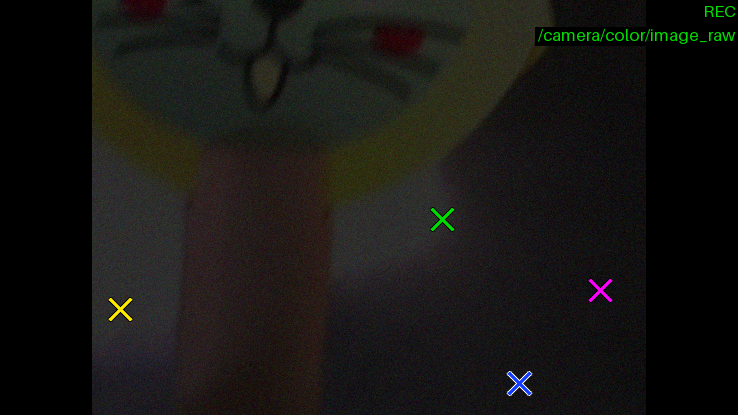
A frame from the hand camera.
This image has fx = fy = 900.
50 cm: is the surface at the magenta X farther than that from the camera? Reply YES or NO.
NO.
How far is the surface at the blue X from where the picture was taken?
31.4 cm.
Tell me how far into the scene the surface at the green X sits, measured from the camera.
29.1 cm.
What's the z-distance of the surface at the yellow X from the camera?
27.3 cm.
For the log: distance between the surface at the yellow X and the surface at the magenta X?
15.5 cm.
